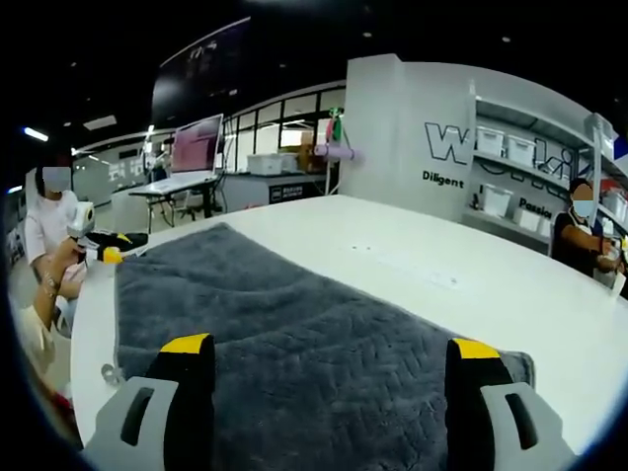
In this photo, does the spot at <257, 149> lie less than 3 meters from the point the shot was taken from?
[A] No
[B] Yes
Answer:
[A]
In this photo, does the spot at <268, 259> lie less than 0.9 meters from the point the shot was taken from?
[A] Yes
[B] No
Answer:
[A]
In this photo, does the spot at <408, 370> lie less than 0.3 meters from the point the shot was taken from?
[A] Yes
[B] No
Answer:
[A]
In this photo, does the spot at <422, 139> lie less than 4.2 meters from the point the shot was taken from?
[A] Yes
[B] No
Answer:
[A]
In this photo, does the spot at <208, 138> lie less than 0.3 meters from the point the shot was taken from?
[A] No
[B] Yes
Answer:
[A]
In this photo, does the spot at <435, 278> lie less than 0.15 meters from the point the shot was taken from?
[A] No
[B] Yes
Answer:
[A]
